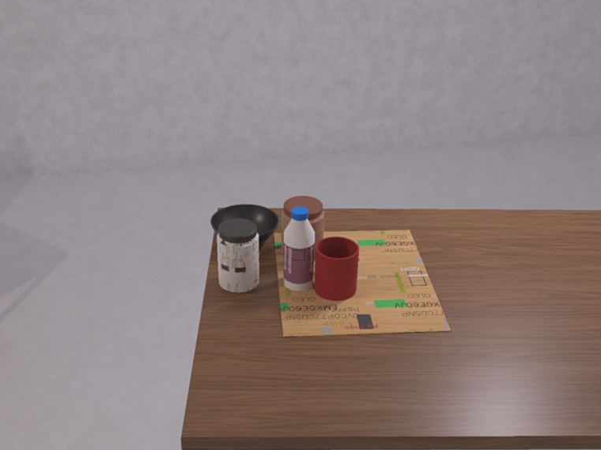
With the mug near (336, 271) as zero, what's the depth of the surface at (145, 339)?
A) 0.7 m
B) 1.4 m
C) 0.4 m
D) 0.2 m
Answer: B)
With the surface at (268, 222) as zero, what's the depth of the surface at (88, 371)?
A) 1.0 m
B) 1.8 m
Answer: A)
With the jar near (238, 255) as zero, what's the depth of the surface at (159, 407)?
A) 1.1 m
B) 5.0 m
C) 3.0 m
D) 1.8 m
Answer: A)
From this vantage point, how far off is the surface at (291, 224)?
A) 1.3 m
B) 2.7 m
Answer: A)
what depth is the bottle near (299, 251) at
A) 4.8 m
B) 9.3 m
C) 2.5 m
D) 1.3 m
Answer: D)
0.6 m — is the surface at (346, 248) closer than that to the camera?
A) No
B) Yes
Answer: A)
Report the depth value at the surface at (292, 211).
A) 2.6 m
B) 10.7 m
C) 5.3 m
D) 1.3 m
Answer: D)
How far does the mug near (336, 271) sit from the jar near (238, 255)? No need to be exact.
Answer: 0.2 m
